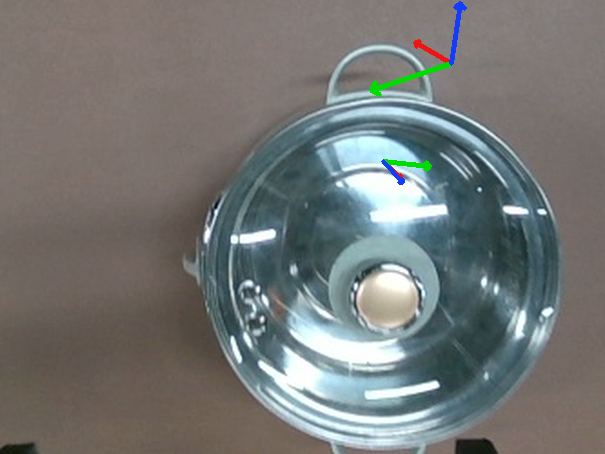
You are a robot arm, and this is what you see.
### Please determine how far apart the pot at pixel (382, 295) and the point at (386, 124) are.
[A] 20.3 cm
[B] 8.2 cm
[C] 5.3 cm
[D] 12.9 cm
D

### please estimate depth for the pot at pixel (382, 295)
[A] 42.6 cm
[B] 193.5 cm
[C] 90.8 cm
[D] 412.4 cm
A

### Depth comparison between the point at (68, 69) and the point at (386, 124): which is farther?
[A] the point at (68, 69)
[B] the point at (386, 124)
A

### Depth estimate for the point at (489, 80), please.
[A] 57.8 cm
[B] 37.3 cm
A

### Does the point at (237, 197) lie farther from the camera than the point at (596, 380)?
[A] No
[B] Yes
A

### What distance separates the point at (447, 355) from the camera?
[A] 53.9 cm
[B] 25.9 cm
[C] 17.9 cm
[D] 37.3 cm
A

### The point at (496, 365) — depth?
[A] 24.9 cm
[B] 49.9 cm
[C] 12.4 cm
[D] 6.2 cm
B

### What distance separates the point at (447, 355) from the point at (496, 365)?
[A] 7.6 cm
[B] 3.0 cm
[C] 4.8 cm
C

